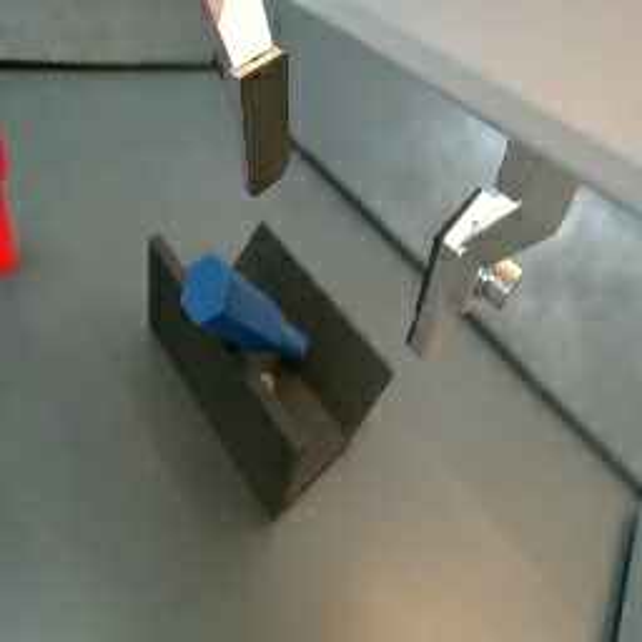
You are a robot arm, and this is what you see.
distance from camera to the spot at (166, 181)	0.33m
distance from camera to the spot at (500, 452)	0.27m
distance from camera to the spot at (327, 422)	0.23m
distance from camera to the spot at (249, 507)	0.19m
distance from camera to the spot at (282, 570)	0.18m
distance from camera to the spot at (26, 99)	0.34m
